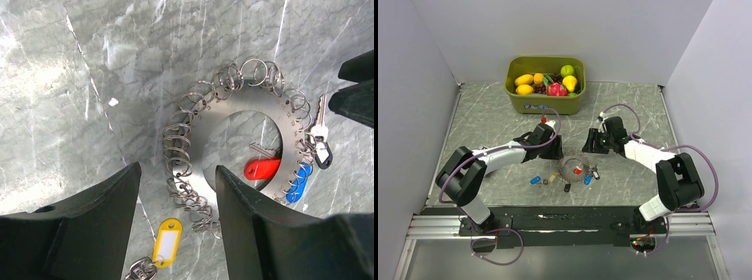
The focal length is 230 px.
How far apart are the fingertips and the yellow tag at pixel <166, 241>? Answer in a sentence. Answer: Measured at the fingertips, my distance to the yellow tag at pixel <166, 241> is 9.6 centimeters.
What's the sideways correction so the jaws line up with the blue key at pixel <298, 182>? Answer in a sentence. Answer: The lateral offset of the blue key at pixel <298, 182> from the gripper fingertips is 13.0 centimeters to the right.
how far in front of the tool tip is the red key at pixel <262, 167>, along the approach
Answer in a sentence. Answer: To be level with the red key at pixel <262, 167>, the gripper must still advance 4.4 centimeters.
